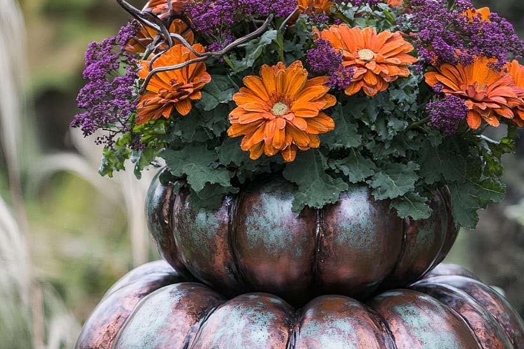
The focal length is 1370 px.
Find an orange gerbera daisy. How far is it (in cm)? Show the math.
Position in the image: (281, 111)
Edge pixels: (231, 136), (329, 85)
Apparent span = √((329 - 231)² + (136 - 85)²) = 110 px
Real span ≈ 8.0 cm
Distance = focal length · real span / apparent span = 1370 · 8.0 / 110 = 99.6 cm
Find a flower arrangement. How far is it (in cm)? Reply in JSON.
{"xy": [316, 41], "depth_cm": 100.2}
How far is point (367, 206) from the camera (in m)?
1.021
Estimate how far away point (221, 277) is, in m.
1.068
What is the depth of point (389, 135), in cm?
101.7
